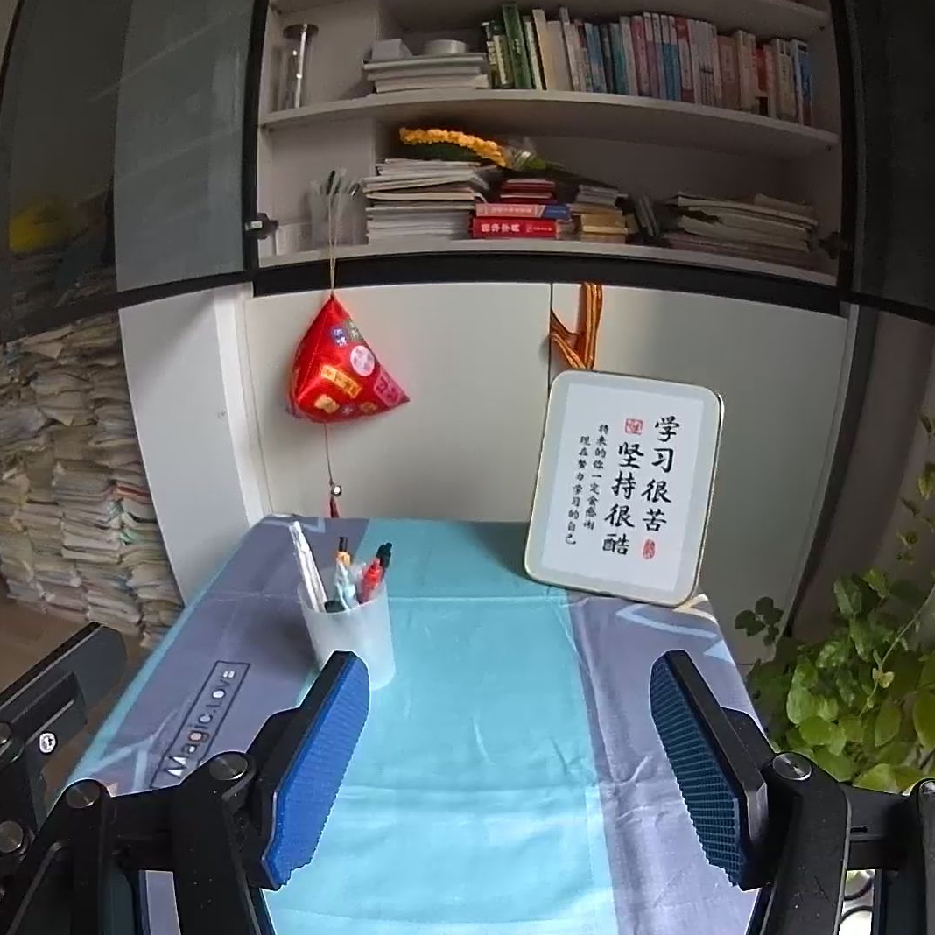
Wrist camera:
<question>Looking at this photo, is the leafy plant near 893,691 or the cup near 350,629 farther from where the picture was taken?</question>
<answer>The leafy plant.</answer>
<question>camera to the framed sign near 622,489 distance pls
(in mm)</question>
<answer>572 millimeters.</answer>
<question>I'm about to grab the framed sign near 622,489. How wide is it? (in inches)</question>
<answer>7.6 inches.</answer>
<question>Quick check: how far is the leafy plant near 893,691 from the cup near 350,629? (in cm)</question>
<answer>64.0 centimeters.</answer>
